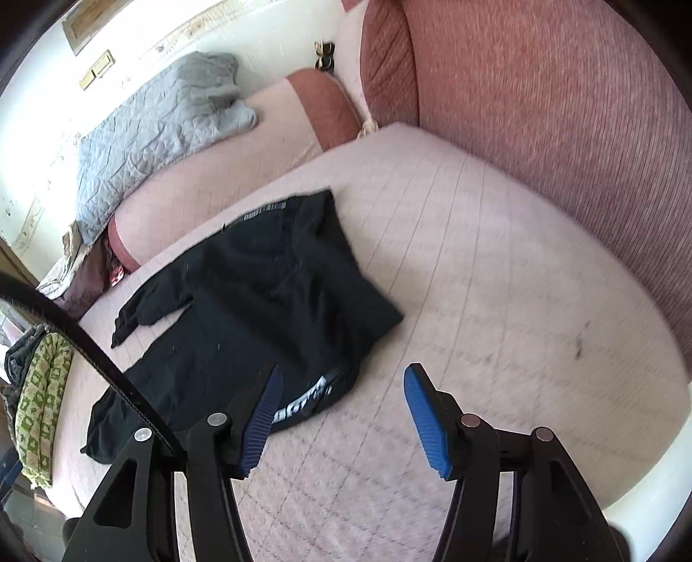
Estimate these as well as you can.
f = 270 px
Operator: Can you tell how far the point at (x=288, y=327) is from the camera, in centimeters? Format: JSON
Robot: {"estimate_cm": 23.5}
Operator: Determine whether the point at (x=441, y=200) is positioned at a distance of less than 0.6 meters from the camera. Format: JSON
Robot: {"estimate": true}
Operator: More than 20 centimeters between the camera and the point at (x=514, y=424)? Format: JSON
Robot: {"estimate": false}
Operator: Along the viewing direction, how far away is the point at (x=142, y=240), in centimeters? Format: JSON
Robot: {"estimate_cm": 60.0}
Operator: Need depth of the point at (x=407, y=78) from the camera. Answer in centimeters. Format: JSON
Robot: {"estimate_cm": 46.0}
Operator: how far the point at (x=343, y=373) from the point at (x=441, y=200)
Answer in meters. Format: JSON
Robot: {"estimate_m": 0.245}
